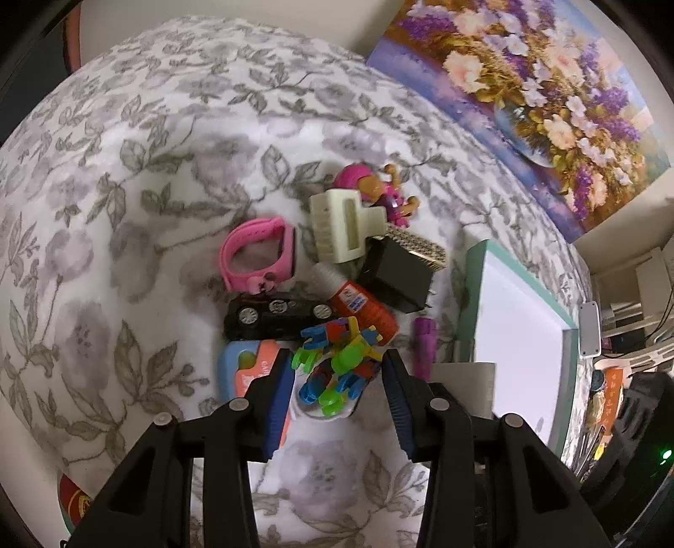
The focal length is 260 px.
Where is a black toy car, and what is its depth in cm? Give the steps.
Location: (279, 316)
Opposite edges: (225, 316), (334, 316)
Size in the image = 334 - 225 = 109 px
Physical size ≈ 6.5 cm
Distance from the camera = focal length · physical size / size in the image = 260 · 6.5 / 109 = 15.5 cm
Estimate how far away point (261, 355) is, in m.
0.147
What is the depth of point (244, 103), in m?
0.218
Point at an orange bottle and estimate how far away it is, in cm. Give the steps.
Location: (347, 297)
Opposite edges: (311, 272), (395, 334)
Size in the image = √((395 - 311)² + (334 - 272)²) = 104 px
Physical size ≈ 7.4 cm
Distance from the camera = focal length · physical size / size in the image = 260 · 7.4 / 104 = 18.5 cm
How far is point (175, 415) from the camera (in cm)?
13.4
